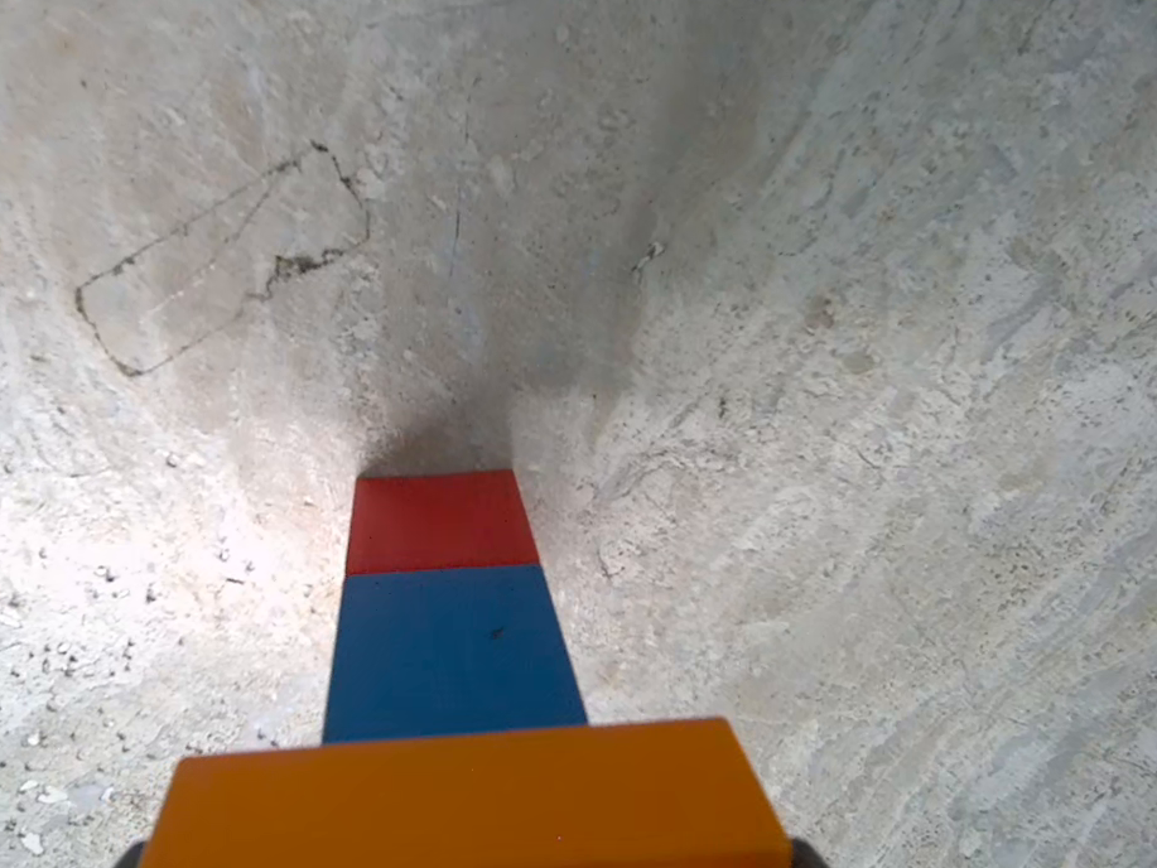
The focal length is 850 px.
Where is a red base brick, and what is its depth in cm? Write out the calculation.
Pixel: (442, 517)
Opposite edges: (350, 528), (527, 516)
Size in the image = √((527 - 350)² + (528 - 516)²) = 177 px
Physical size ≈ 3.2 cm
Distance from the camera = focal length × physical size / size in the image = 850 × 3.2 / 177 = 15.4 cm
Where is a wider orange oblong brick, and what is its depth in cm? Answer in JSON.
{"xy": [467, 813], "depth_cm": 8.5}
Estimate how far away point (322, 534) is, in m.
0.17
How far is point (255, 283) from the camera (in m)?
0.15
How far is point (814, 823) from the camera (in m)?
0.20
